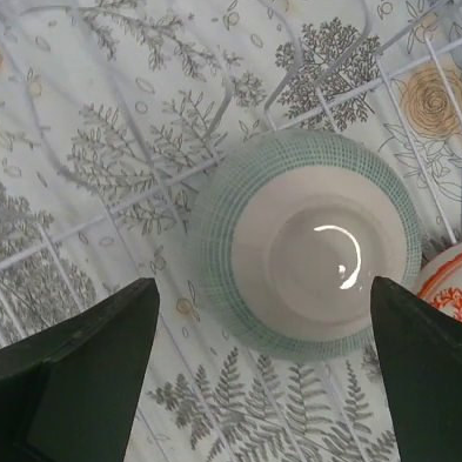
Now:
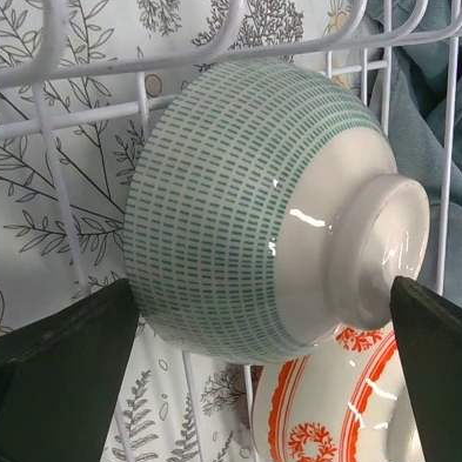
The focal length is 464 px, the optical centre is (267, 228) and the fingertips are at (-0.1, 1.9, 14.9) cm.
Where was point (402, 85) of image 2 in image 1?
out of view
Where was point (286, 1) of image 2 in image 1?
[355, 35]
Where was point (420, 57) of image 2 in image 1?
out of view
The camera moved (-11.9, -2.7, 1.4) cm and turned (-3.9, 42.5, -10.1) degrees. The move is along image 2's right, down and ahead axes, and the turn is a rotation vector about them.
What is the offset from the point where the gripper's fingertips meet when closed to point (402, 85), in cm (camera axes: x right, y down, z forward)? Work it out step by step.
Same point in image 1: out of view, so can't triangulate
Depth ≈ 23.9 cm
Right of the camera = (x − centre x) × depth / focal length = (402 − 267) × 23.9 / 464 = 7.0 cm
Down from the camera = (y − centre y) × depth / focal length = (85 − 228) × 23.9 / 464 = -7.4 cm
From the fingertips = (right, down, depth) − fingertips = (7.0, -7.4, 23.9) − (-0.1, 1.9, 14.9) = (7.1, -9.3, 9.0) cm
If I closed now, would that point be between the fingertips? no
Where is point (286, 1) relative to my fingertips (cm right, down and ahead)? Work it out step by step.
Same point in image 1: (355, 35)
Lens distortion: small
With the camera's turn undone = (355, 35) rotated by (3.9, -42.5, 10.1) degrees = (24, -44)
Shift in x = 24 − 286 = -262 px
Pixels from centre = 24 − 267 = -243 px
Depth = (focal length × move right − pixels from centre × move ahead) / shift = (464 × (-11.9) − (-243) × 1.4) / (-262) = (-5521.6 − (-340.2)) / (-262) = -5181.4 / (-262) = 19.8 cm
Right of the camera = (x − centre x) × depth / focal length = (286 − 267) × 19.8 / 464 = 0.8 cm
Down from the camera = (y − centre y) × depth / focal length = (1 − 228) × 19.8 / 464 = -9.7 cm
From the fingertips = (right, down, depth) − fingertips = (0.8, -9.7, 19.8) − (-0.1, 1.9, 14.9) = (0.9, -11.6, 4.9) cm
If I closed now, would that point be between the fingertips? no
